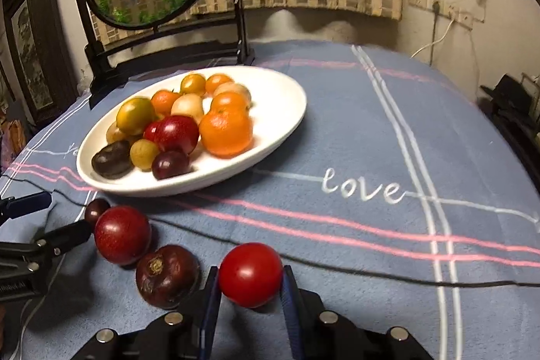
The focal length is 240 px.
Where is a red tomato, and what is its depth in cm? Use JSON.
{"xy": [252, 270], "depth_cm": 10.2}
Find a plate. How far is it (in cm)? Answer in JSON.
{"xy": [279, 101], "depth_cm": 24.0}
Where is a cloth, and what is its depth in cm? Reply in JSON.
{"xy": [393, 176], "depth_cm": 16.8}
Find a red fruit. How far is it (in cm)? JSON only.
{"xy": [123, 231], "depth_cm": 13.5}
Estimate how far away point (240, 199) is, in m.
0.178
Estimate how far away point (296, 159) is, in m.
0.197
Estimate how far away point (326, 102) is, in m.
0.249
